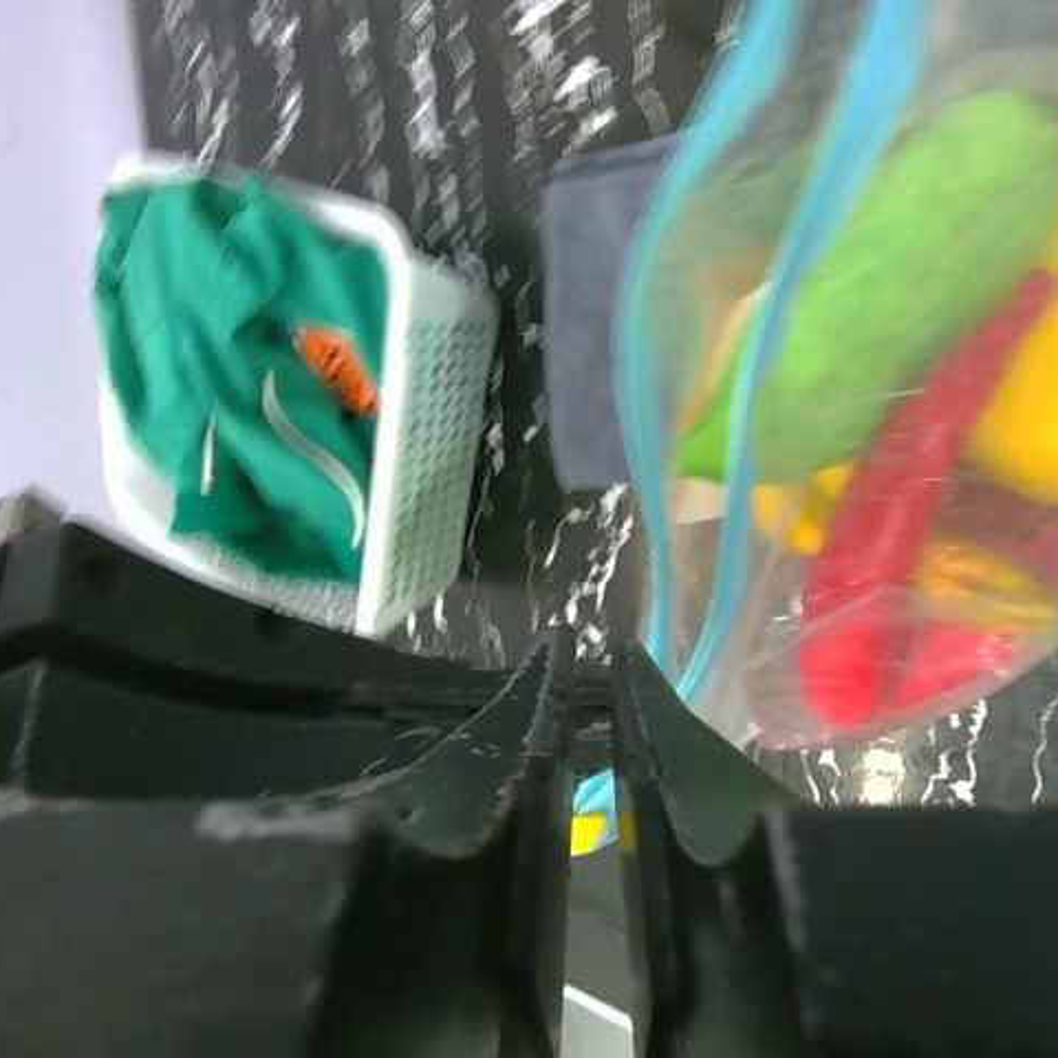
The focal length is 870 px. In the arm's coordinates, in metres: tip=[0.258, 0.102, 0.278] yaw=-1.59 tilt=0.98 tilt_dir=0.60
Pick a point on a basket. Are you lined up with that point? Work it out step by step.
Basket: pixel (439, 342)
Where the gripper would land if it went straight down: (1019, 519)
Error right in the image ≈ -0.277 m
Error up in the image ≈ 0.085 m
Image right, in the arm's axes = (cos(yaw), sin(yaw)) = (cos(-1.59), sin(-1.59)) = (-0.019, -1.000)
Image up, in the arm's axes = (-sin(yaw), cos(yaw)) = (1.000, -0.019)
Move = error right × image right + error up × image up = -0.277 × (-0.019, -1.000) + 0.085 × (1.000, -0.019) = (0.090, 0.275) m
Goal = tip + move = (0.258, 0.102) + (0.090, 0.275) = (0.348, 0.377) m
Distance to move = √(0.090² + 0.275²) = 0.289 m
Lined up (within 0.02 m)? 0.289 ≥ 0.02, so no
